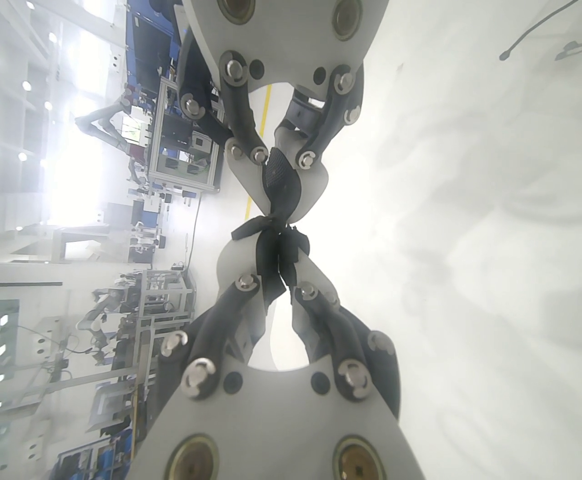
The distance separating the surface at (80, 168) and the surface at (143, 134) is roughly 463cm.
As far as I can tell, the surface at (364, 91) is 31cm from the camera.
Given the surface at (81, 74) and the surface at (366, 235), the farther one from the lens is the surface at (81, 74).
